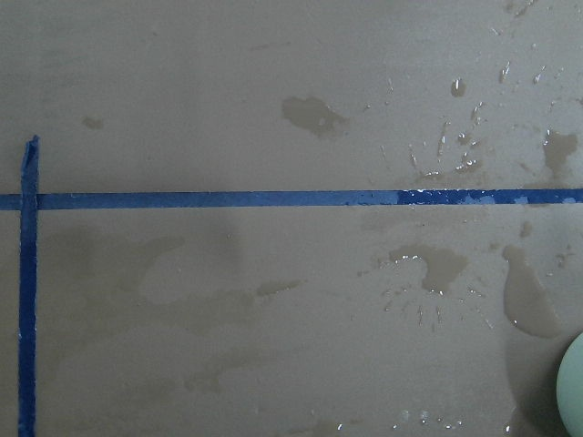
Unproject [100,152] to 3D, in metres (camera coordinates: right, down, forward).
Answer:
(-0.121, -0.043, 0.268)

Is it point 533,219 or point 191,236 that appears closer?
point 191,236

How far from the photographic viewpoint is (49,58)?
26.9cm

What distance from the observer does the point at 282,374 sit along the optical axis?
271mm

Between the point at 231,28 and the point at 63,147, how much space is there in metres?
0.13

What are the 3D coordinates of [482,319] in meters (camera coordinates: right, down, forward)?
(0.129, 0.067, 0.287)

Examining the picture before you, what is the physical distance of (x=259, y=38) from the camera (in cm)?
28.3

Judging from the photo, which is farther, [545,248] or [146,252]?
[545,248]

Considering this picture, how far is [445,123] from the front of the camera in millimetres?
293

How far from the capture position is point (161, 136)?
0.27 meters

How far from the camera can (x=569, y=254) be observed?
29.7 centimetres

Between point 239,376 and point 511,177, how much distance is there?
0.749 ft

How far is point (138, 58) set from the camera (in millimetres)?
274

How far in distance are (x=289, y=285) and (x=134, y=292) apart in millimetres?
97

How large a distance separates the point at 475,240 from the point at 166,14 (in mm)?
256

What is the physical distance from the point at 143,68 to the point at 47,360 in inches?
7.54

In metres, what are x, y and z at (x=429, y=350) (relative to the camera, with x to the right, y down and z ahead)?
(0.091, 0.087, 0.282)

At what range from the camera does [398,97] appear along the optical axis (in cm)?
29.1

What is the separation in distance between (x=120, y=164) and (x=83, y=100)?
0.05 metres

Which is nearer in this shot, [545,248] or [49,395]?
[49,395]

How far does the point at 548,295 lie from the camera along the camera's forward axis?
0.29 metres
